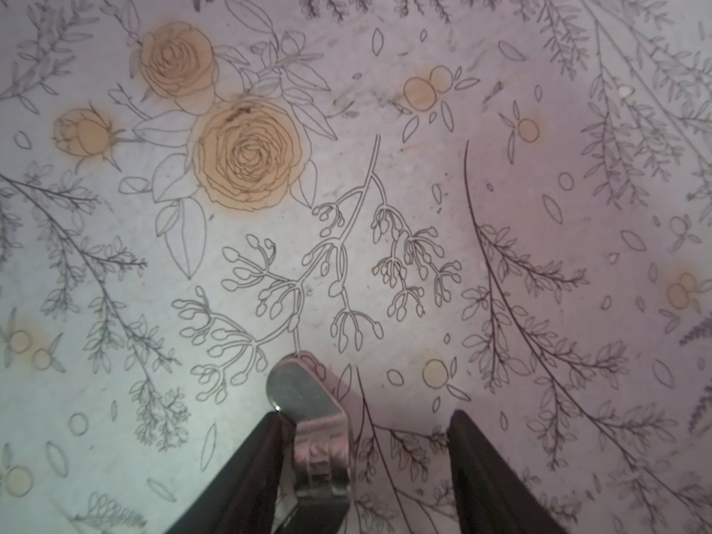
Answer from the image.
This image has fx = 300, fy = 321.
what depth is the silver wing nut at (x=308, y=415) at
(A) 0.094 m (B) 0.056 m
A
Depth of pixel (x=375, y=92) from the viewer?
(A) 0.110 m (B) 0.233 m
A
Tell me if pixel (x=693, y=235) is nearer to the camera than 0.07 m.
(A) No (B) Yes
A
